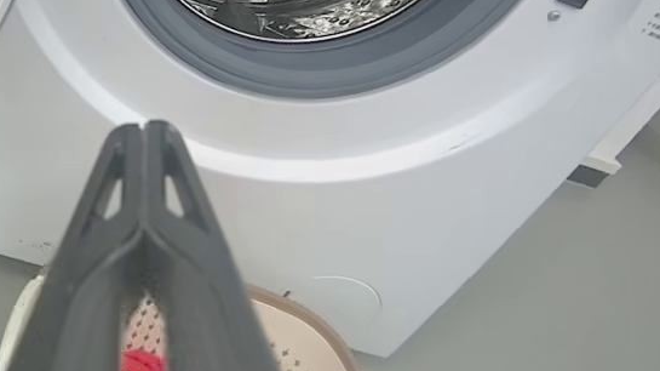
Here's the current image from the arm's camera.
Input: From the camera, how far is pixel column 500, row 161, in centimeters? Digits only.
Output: 58.7
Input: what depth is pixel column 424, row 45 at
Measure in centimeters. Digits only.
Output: 52.1
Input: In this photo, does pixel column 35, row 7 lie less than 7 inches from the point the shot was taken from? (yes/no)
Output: No
